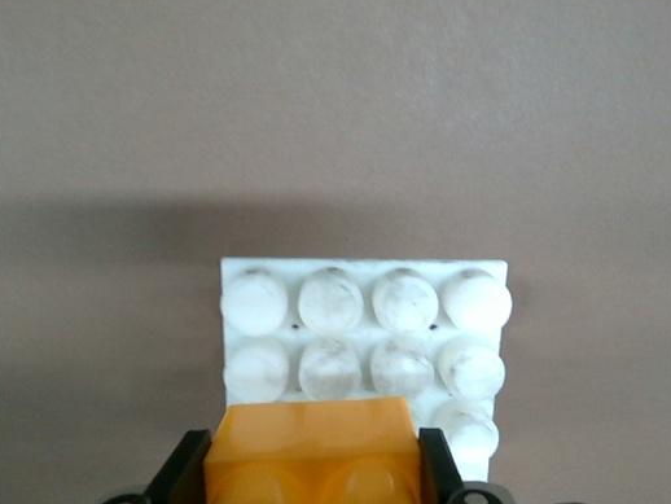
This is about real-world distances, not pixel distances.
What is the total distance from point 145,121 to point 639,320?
0.252 meters

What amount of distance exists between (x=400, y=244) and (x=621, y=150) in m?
0.111

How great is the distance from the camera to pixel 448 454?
0.135 meters

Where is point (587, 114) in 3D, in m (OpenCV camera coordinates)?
(0.114, -0.062, 0.225)

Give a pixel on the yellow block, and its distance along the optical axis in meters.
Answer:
[312, 483], 0.140 meters

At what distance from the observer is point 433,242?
0.766 feet

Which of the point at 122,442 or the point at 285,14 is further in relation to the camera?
the point at 122,442

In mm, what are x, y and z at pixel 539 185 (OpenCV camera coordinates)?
(95, -31, 231)

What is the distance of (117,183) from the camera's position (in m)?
0.220

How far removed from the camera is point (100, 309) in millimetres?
232

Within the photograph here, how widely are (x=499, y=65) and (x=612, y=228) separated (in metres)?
0.095

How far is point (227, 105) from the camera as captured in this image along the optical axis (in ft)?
0.703

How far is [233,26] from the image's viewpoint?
208 mm

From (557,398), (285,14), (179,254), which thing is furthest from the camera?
(557,398)

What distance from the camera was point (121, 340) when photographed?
23.6 centimetres

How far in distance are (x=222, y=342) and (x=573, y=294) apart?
0.564ft

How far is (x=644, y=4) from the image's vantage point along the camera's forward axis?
0.711 feet

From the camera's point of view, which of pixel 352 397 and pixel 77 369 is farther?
pixel 77 369
